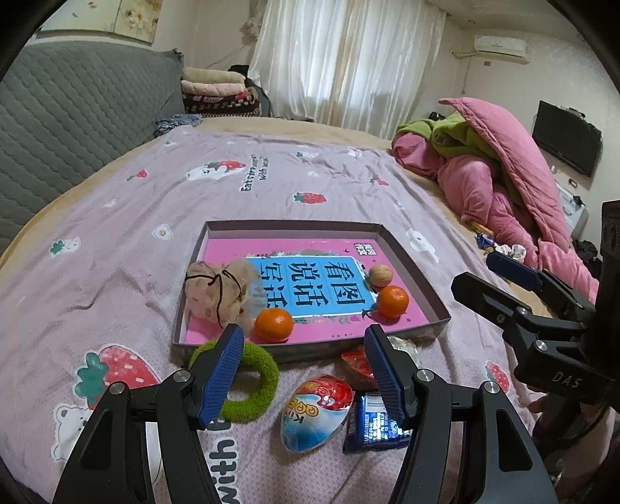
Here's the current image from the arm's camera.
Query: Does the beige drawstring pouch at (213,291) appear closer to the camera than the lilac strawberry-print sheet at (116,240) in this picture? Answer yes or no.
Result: Yes.
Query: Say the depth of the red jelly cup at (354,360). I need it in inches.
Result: 7.9 inches.
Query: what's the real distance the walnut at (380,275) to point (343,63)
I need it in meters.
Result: 2.839 meters.
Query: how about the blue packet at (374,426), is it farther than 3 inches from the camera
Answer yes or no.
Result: Yes.
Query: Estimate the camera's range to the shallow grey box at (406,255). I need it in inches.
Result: 13.6 inches.
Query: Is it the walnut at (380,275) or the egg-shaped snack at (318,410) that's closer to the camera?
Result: The egg-shaped snack.
